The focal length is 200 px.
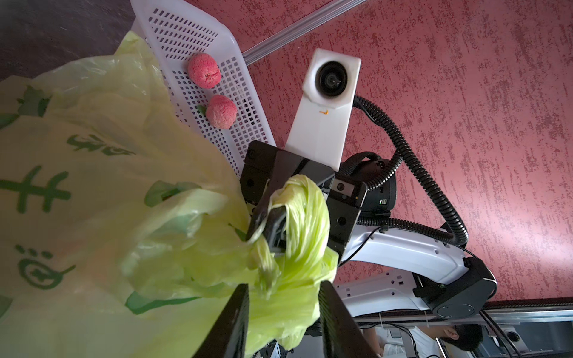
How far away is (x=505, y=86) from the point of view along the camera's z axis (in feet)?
1.878

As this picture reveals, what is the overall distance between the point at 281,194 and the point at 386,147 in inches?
27.12

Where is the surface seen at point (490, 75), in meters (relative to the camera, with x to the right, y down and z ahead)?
(0.598, -0.276, 0.581)

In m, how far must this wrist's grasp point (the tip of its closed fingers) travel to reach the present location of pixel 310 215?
0.036

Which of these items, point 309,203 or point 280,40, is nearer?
point 309,203

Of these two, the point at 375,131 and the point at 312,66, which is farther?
the point at 375,131

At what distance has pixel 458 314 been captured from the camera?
0.980 ft

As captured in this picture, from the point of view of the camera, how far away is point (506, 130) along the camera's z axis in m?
0.582

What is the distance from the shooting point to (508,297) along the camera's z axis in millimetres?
618

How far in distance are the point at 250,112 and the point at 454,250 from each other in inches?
18.00

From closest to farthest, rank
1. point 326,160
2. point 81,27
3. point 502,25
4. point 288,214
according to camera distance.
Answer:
point 288,214 → point 326,160 → point 81,27 → point 502,25

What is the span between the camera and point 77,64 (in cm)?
15.0

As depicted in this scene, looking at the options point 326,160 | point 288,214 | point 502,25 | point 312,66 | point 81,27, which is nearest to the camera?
point 288,214

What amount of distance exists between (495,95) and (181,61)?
0.838 metres

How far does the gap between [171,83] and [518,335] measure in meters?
1.030

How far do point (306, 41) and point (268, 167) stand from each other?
73.8 centimetres

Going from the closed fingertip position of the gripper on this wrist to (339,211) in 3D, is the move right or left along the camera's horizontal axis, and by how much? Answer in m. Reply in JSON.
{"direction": "right", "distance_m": 0.043}

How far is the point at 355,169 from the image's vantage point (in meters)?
0.230

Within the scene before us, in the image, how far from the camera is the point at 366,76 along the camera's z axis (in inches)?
26.90

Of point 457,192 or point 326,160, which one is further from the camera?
point 457,192

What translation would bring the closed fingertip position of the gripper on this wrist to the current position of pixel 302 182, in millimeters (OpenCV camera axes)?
(9, -48, 11)

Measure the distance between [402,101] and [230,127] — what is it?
0.560 meters

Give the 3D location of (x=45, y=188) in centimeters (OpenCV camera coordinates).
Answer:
(-12.9, 0.6, 10.8)

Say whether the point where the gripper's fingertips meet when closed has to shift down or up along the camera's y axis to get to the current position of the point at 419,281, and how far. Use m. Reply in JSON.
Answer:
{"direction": "down", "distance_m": 0.113}

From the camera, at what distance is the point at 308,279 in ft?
0.331

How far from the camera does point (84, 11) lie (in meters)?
0.269

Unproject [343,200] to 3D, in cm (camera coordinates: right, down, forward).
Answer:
(4.7, 1.7, 16.3)
